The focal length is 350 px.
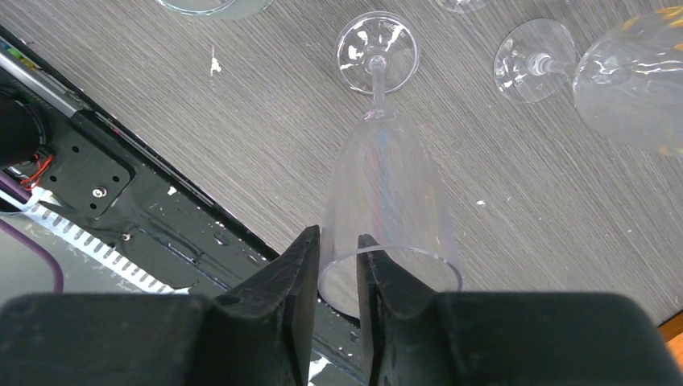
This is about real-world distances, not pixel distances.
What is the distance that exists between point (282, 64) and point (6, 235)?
32.7 cm

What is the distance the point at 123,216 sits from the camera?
13.41 inches

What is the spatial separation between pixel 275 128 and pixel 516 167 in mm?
232

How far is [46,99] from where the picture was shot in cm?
29.3

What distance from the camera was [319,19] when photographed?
0.907 feet

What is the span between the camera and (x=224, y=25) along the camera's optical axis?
0.277 meters

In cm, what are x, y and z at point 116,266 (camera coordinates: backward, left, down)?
(-36.8, 24.2, 7.7)

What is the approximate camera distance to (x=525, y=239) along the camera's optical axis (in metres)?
0.370

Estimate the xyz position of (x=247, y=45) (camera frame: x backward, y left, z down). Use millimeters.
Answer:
(-283, 78, -122)

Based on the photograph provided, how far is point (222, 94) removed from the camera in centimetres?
29.9

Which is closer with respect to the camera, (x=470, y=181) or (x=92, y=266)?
(x=470, y=181)

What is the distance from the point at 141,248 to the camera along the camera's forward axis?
1.168 ft

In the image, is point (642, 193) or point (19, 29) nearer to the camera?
point (19, 29)

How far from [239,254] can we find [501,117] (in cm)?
29.1

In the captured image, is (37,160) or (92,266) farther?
(92,266)

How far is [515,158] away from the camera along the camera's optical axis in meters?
0.332

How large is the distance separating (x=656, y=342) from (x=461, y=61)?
29.9 cm

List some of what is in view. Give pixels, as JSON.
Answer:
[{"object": "clear wine glass", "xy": [387, 201]}]
